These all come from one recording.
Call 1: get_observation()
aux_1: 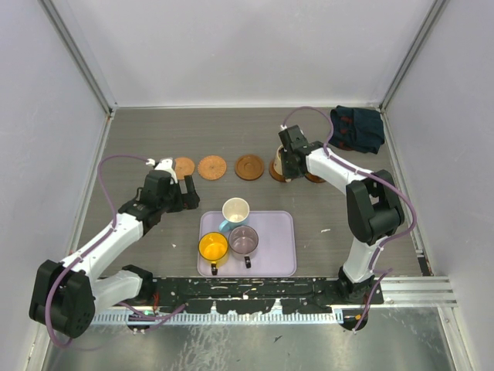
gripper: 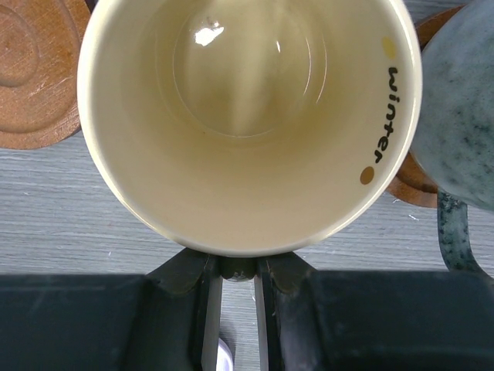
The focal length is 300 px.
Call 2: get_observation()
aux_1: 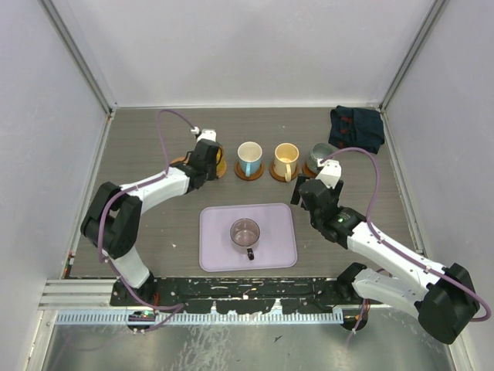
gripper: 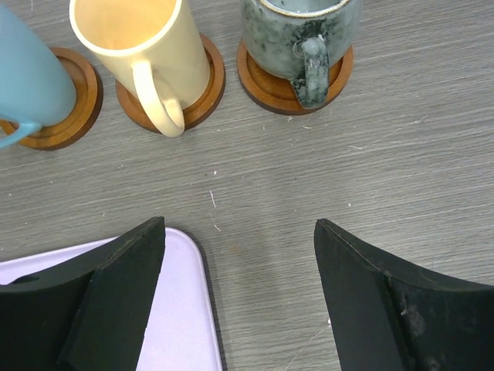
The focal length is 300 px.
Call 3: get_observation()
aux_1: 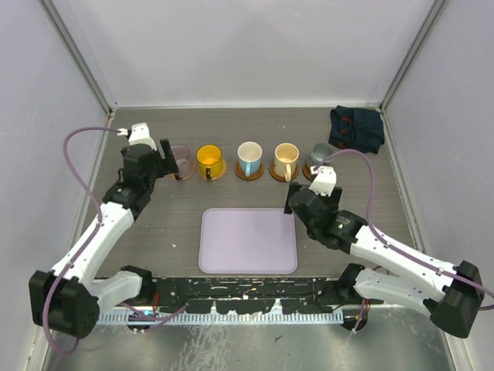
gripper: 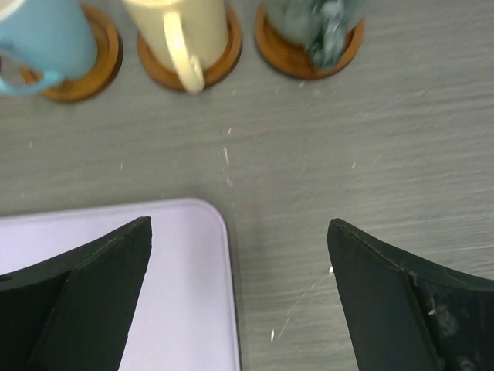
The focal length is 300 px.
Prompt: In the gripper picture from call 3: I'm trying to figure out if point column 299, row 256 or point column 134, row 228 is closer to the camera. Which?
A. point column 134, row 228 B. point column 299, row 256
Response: A

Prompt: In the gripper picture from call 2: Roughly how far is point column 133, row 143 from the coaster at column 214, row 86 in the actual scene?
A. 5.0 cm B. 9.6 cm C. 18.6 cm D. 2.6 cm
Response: B

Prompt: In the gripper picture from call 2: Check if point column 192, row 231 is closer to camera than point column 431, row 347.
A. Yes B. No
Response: B

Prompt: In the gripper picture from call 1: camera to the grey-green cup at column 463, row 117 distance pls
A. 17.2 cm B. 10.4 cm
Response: B

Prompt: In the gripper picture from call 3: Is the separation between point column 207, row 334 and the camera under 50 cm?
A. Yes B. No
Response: A

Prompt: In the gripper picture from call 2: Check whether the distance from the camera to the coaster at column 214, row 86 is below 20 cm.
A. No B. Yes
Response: A

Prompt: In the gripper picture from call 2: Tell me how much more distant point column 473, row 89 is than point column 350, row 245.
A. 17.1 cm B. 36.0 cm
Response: A

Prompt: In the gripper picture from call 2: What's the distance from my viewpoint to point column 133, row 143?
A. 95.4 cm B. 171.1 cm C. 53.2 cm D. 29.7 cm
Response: D

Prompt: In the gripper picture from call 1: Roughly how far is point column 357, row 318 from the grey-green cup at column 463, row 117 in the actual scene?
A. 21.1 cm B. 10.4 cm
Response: B

